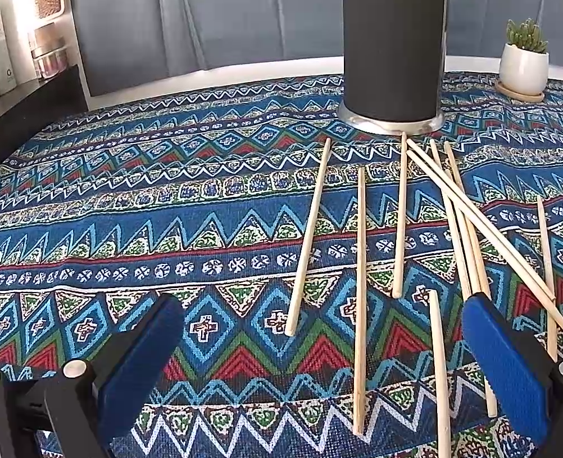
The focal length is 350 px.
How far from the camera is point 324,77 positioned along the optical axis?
454 millimetres

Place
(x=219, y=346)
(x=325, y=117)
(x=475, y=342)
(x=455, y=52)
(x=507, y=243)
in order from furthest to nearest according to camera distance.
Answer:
(x=455, y=52) > (x=325, y=117) > (x=507, y=243) > (x=219, y=346) > (x=475, y=342)

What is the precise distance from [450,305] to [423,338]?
26 mm

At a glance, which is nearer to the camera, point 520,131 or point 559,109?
point 520,131

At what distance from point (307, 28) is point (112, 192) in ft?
1.439

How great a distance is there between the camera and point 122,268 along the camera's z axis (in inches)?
7.96

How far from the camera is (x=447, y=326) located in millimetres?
149

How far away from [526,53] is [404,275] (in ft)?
1.340

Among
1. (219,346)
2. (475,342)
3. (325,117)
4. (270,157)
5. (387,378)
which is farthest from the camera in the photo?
(325,117)

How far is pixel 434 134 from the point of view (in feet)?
1.000

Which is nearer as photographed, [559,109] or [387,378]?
[387,378]

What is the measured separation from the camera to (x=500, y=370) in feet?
0.245

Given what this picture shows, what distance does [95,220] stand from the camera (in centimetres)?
24.2

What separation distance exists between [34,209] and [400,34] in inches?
14.55

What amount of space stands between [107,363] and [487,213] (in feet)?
0.752

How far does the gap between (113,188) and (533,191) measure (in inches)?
13.82

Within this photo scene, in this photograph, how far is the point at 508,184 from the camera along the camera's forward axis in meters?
0.228

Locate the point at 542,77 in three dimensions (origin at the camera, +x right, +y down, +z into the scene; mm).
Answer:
(366, -210, 352)

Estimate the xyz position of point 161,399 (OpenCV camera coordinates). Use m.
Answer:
(-0.055, 0.076, 0.134)

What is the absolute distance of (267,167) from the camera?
28.0 centimetres

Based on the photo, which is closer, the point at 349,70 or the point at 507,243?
the point at 507,243

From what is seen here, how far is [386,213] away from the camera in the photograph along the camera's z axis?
0.219 meters

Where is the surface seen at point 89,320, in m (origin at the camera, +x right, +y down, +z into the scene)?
(-0.110, 0.053, 0.171)
